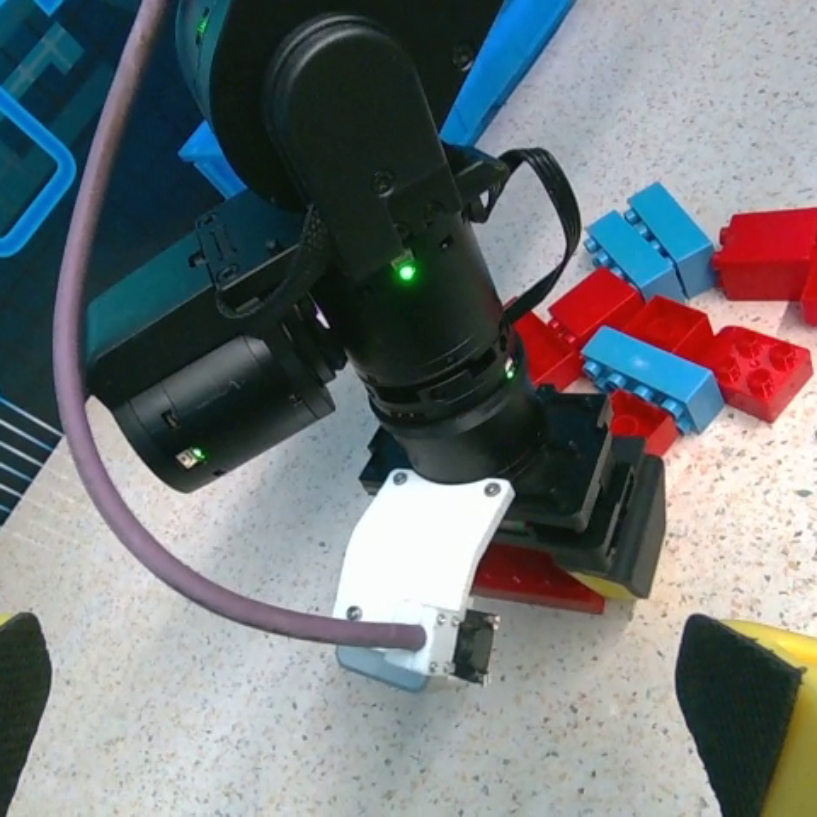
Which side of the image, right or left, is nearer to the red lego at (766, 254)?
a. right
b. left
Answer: a.
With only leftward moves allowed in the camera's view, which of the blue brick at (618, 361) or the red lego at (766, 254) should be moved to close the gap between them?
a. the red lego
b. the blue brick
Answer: a.
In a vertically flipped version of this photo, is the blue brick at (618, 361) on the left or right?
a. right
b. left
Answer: a.
